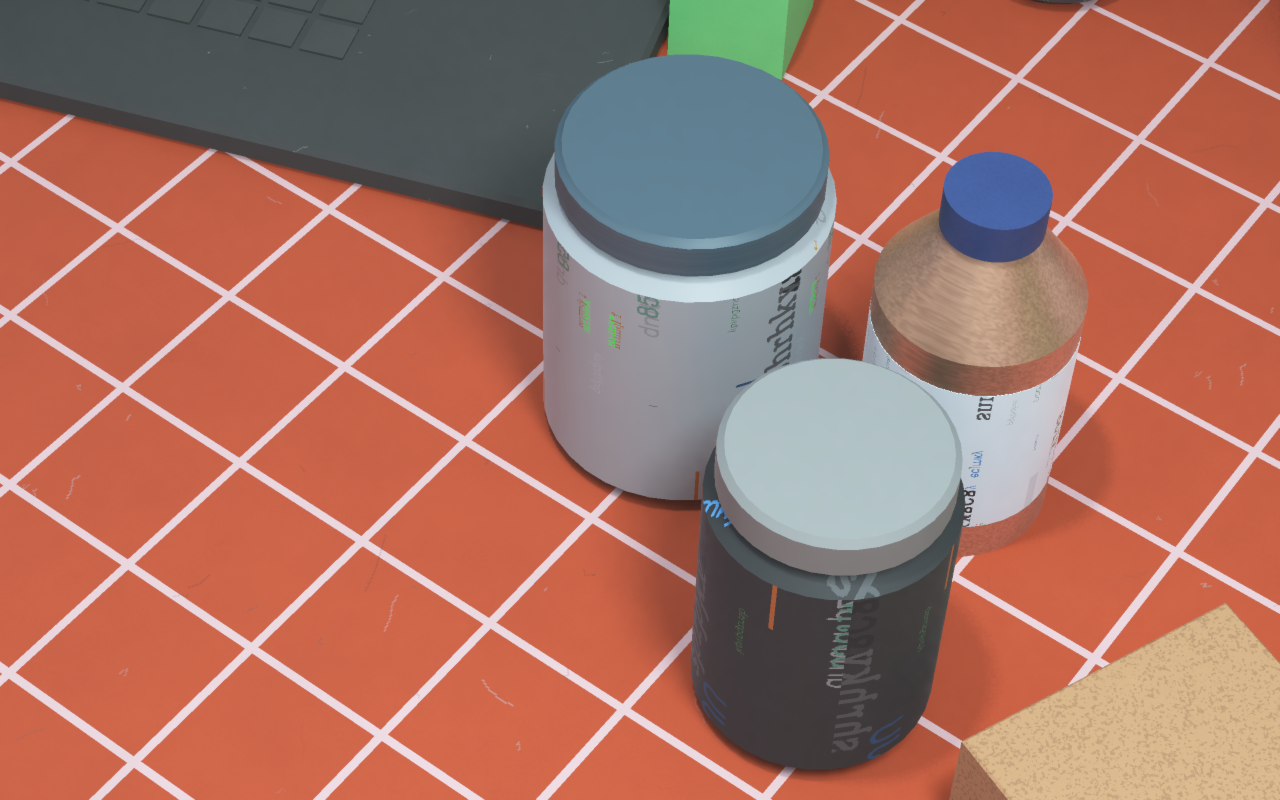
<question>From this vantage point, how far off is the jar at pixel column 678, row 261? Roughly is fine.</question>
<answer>0.75 m</answer>
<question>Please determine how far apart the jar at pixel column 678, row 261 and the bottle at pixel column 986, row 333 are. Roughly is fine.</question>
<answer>0.09 m</answer>
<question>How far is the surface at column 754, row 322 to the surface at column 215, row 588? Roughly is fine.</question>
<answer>0.18 m</answer>
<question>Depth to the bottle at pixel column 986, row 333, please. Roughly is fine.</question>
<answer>0.75 m</answer>
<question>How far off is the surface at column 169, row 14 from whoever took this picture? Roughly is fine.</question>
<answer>0.95 m</answer>
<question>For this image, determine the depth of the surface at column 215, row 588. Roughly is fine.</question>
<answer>0.81 m</answer>
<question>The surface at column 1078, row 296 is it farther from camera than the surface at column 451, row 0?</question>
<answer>no</answer>
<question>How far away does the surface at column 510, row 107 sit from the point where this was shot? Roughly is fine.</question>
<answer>0.93 m</answer>
